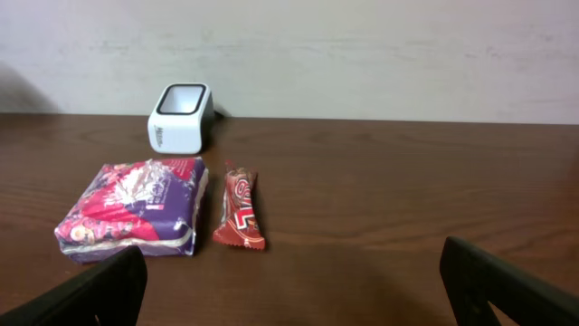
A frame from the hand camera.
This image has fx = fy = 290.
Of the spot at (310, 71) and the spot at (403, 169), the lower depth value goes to the spot at (403, 169).
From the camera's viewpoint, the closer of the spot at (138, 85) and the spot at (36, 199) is the spot at (36, 199).
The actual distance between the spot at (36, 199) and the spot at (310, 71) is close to 467 millimeters.
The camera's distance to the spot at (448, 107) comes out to 561 millimeters.
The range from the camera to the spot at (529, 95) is 536 millimeters.
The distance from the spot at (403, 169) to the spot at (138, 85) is 530 millimeters.
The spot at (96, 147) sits 515 millimeters from the camera.
